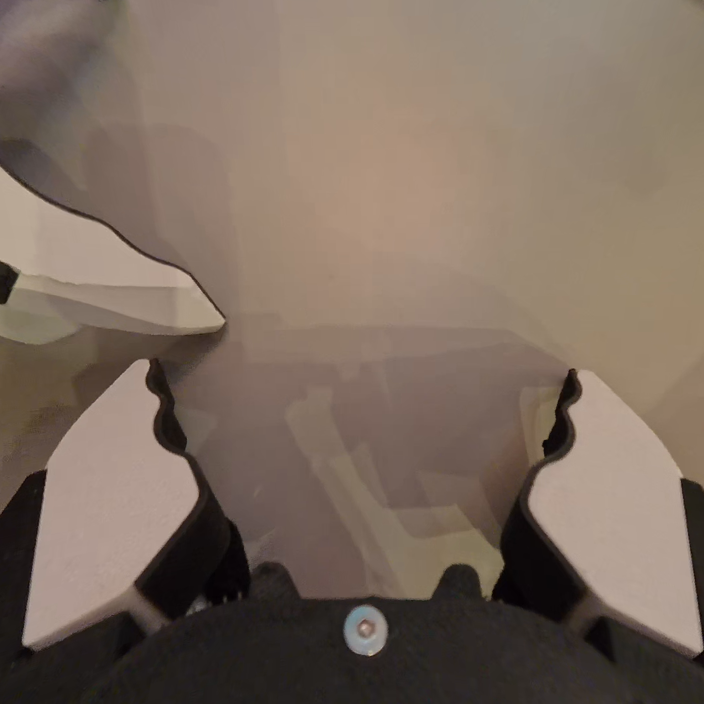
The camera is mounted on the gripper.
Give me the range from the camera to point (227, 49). 16.0 cm
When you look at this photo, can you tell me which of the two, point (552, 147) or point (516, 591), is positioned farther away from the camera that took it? Point (552, 147)
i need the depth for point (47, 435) 13.1 cm
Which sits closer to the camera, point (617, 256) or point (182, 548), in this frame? Point (182, 548)
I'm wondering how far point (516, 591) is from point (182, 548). 11.1 cm
